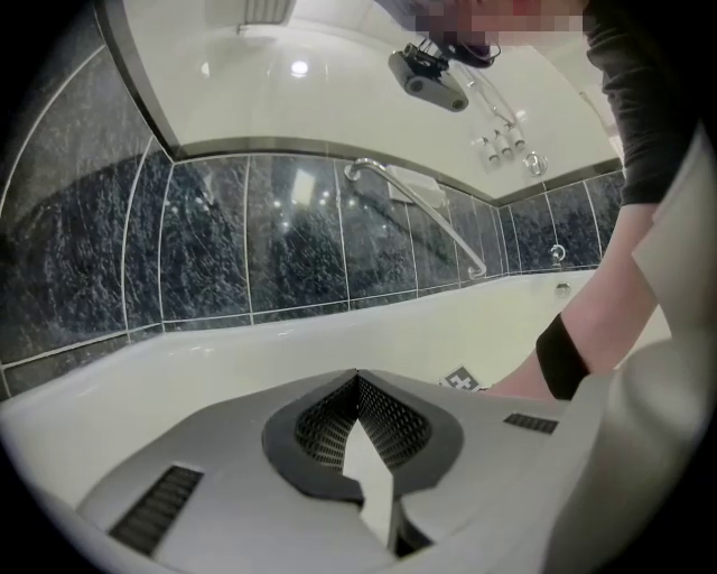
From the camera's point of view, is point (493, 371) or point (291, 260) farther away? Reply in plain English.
I think point (493, 371).
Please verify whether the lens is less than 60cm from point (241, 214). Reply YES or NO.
YES
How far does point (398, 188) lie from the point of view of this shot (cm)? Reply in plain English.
I'd estimate 40.9cm.
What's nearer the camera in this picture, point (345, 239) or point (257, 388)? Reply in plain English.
Point (257, 388).
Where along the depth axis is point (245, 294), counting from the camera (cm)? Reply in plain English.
Looks like 33.0cm.
